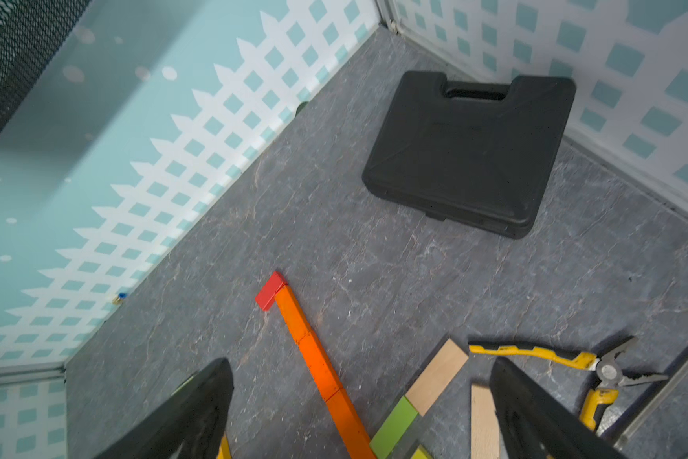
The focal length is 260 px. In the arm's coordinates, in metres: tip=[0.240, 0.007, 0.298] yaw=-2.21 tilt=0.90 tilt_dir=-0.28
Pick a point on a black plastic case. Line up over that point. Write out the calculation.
Black plastic case: at (468, 151)
Going straight down, the gripper lands at: (452, 349)
Error right in the image ≈ 0.051 m
Error up in the image ≈ 0.225 m
Image right, in the arm's axes = (cos(yaw), sin(yaw)) = (cos(-2.21), sin(-2.21)) = (-0.597, -0.803)
Image up, in the arm's axes = (-sin(yaw), cos(yaw)) = (0.803, -0.597)
Move = error right × image right + error up × image up = 0.051 × (-0.597, -0.803) + 0.225 × (0.803, -0.597) = (0.150, -0.175) m
Goal = tip + move = (0.240, 0.007) + (0.150, -0.175) = (0.390, -0.168) m
Distance to move = √(0.150² + (-0.175)²) = 0.230 m
Already lined up (within 0.02 m)? 0.230 ≥ 0.02, so no
